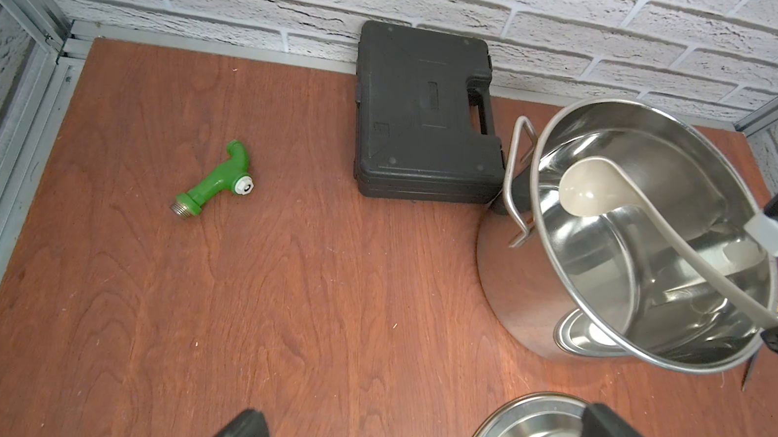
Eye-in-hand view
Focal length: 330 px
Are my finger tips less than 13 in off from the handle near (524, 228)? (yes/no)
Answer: yes
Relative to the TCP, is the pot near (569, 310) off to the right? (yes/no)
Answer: yes
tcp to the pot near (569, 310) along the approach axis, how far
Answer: 163 mm
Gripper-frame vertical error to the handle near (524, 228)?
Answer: down 43 mm
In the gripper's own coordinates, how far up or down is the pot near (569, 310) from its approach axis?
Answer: down 99 mm
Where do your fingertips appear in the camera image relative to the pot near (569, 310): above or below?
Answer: below
